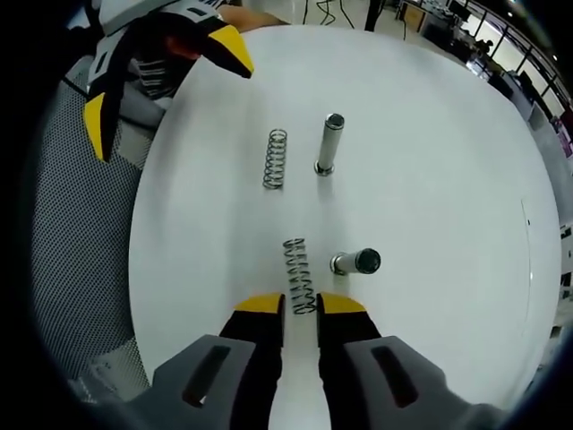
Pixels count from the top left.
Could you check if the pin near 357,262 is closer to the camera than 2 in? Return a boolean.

False

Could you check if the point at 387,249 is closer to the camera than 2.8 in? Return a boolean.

False

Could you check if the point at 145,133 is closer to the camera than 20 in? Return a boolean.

True

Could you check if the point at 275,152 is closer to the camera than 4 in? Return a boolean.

False

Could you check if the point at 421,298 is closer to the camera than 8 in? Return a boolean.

True

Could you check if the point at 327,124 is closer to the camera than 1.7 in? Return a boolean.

False

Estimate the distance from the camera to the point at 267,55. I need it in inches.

8.8 in.

